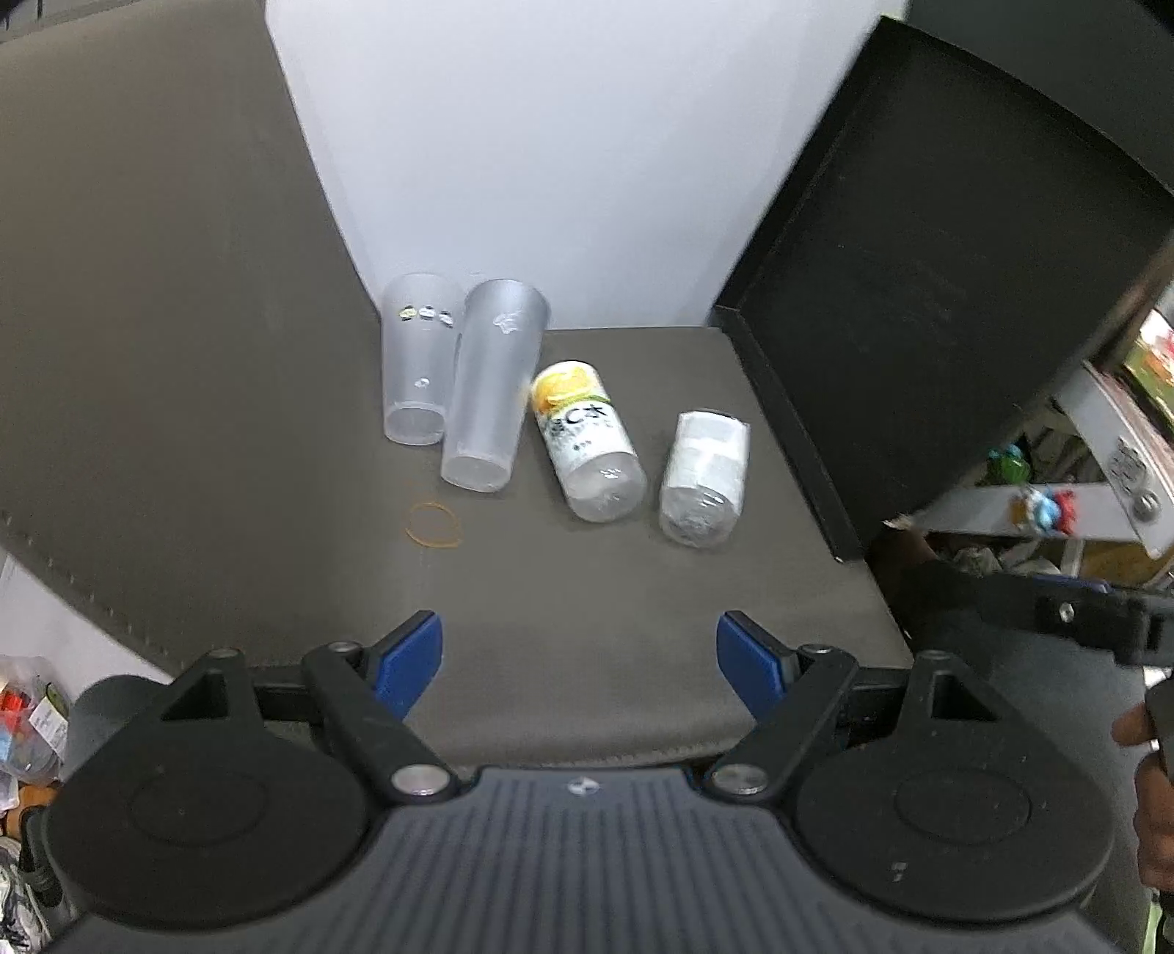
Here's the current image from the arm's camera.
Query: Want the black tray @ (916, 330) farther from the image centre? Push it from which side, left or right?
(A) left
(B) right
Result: A
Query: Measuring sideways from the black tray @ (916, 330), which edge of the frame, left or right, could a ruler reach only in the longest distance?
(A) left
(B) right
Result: A
